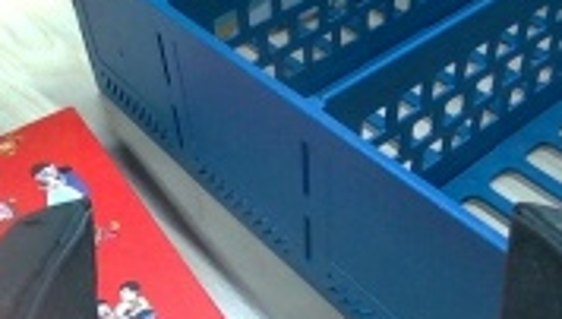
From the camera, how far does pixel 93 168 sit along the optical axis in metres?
0.28

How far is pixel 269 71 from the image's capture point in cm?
32.6

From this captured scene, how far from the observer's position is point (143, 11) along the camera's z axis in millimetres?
263

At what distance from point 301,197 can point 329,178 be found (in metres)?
0.02

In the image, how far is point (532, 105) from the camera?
316 millimetres

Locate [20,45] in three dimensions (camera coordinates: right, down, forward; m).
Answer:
(-0.152, -0.066, 0.396)

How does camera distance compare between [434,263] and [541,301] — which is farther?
[434,263]

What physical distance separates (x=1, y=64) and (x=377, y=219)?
0.884ft

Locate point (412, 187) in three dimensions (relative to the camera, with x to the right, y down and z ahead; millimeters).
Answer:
(34, 8, 183)

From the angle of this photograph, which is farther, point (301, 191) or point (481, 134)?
point (481, 134)

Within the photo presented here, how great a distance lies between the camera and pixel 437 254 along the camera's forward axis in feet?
0.62

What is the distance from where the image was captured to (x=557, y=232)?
9.4cm

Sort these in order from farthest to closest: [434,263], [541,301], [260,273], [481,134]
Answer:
[481,134] → [260,273] → [434,263] → [541,301]

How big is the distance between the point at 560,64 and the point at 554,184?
0.178 ft

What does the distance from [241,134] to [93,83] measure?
0.493 feet

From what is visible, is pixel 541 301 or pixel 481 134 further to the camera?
pixel 481 134

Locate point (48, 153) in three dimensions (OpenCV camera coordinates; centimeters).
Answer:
(-10.1, -0.3, 29.5)

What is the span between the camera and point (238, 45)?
30.5cm

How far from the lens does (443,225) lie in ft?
0.59

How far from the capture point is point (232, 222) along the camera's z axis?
11.47 inches

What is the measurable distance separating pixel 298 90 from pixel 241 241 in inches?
3.63

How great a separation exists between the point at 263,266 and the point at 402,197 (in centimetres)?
10.0

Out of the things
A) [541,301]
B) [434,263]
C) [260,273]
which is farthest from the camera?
[260,273]
